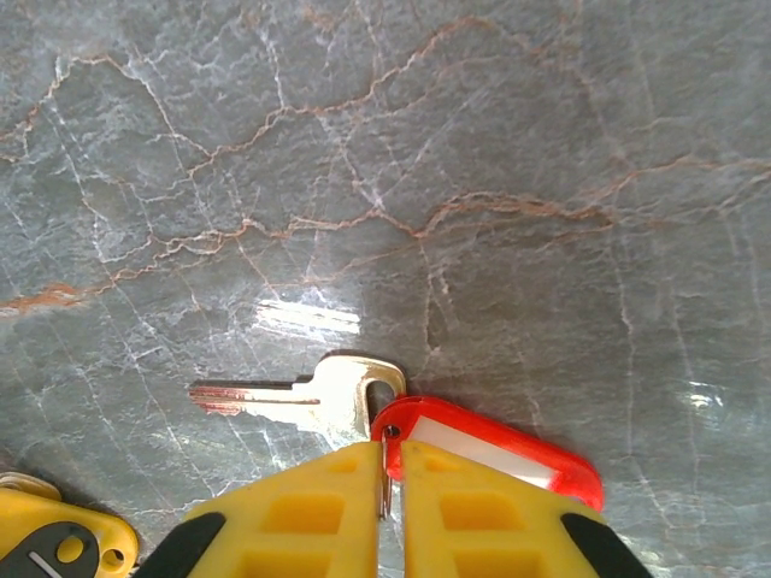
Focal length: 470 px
Operator: What lateral offset separates the brass key seen at (302, 395) from the gripper's fingertips in cm? Just the number. Count left as positive.
Robot: 1.9
Operator: how do i move the hand so it points straight at the red tag seen at (494, 447), left/right and up/down
Use cm. Just the number. Count left and down as positive.
Robot: (-2.0, -0.3)
Operator: Report the brass key seen at (302, 395)'s offset above or below the gripper's aim line in the gripper's own frame. Use cm. Just the number. Positive means down.
Robot: -0.6
Operator: How far forward until the jaws are level with the brass key seen at (302, 395) in cm? Just the number.
Robot: 1.3
